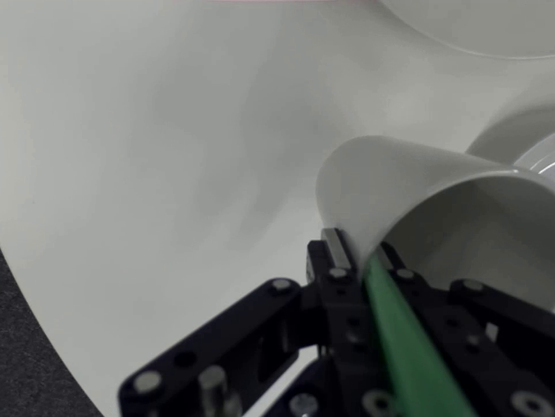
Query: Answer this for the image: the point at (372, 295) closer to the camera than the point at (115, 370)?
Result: Yes.
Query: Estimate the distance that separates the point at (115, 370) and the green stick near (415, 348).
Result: My estimate is 31.7 cm.
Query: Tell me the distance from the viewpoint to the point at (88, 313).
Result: The point at (88, 313) sits about 32.5 cm away.
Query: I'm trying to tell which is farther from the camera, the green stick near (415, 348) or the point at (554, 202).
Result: The point at (554, 202) is the more distant one.
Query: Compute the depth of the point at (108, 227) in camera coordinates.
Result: Estimated at 30.1 cm.
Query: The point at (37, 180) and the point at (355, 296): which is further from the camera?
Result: The point at (37, 180) is deeper.
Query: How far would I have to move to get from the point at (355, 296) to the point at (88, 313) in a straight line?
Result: My estimate is 27.3 cm.
